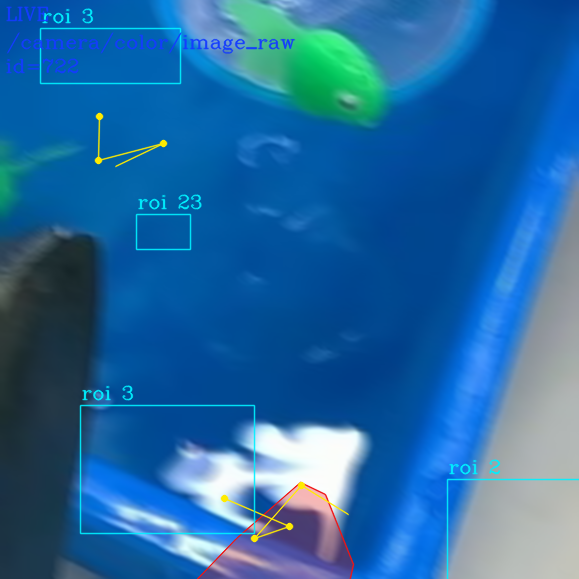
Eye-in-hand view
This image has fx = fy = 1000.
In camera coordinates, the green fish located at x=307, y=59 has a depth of 22 centimetres.
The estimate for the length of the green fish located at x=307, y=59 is 4 centimetres.
